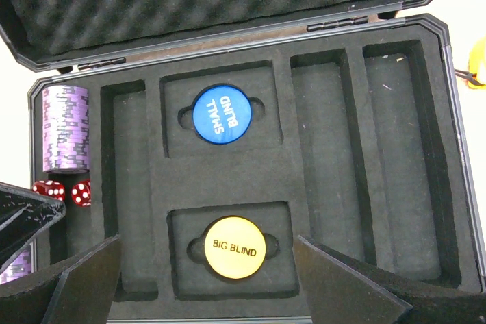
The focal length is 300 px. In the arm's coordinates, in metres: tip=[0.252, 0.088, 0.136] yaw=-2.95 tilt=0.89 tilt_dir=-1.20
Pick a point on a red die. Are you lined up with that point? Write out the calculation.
Red die: pixel (50, 188)
Where the gripper would land if it went straight down: (233, 228)
Gap right in the image ≈ -0.142 m
Gap up in the image ≈ 0.032 m
Image right, in the arm's axes = (cos(yaw), sin(yaw)) = (cos(-2.95), sin(-2.95)) = (-0.982, -0.190)
Image up, in the arm's axes = (-sin(yaw), cos(yaw)) = (0.190, -0.982)
Move = gap right × image right + gap up × image up = -0.142 × (-0.982, -0.190) + 0.032 × (0.190, -0.982) = (0.146, -0.004) m
New position = tip + move = (0.252, 0.088) + (0.146, -0.004) = (0.398, 0.084) m
Distance to move = √(0.146² + (-0.004)²) = 0.146 m
Lined up (within 0.02 m)? 0.146 ≥ 0.02, so no
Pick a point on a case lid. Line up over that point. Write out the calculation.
Case lid: pixel (61, 33)
Where the gripper would land if it went straight down: (233, 228)
Gap right in the image ≈ -0.141 m
Gap up in the image ≈ 0.163 m
Image right, in the arm's axes = (cos(yaw), sin(yaw)) = (cos(-2.95), sin(-2.95)) = (-0.982, -0.190)
Image up, in the arm's axes = (-sin(yaw), cos(yaw)) = (0.190, -0.982)
Move = gap right × image right + gap up × image up = -0.141 × (-0.982, -0.190) + 0.163 × (0.190, -0.982) = (0.169, -0.133) m
New position = tip + move = (0.252, 0.088) + (0.169, -0.133) = (0.421, -0.045) m
Distance to move = √(0.169² + (-0.133)²) = 0.215 m
Lined up already (within 0.02 m)? 0.215 ≥ 0.02, so no
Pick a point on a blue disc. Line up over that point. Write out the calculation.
Blue disc: pixel (222, 107)
Where the gripper would land if it went straight down: (233, 228)
Gap right in the image ≈ -0.007 m
Gap up in the image ≈ 0.097 m
Image right, in the arm's axes = (cos(yaw), sin(yaw)) = (cos(-2.95), sin(-2.95)) = (-0.982, -0.190)
Image up, in the arm's axes = (-sin(yaw), cos(yaw)) = (0.190, -0.982)
Move = gap right × image right + gap up × image up = -0.007 × (-0.982, -0.190) + 0.097 × (0.190, -0.982) = (0.025, -0.094) m
New position = tip + move = (0.252, 0.088) + (0.025, -0.094) = (0.277, -0.006) m
Distance to move = √(0.025² + (-0.094)²) = 0.097 m
Lined up already (within 0.02 m)? 0.097 ≥ 0.02, so no
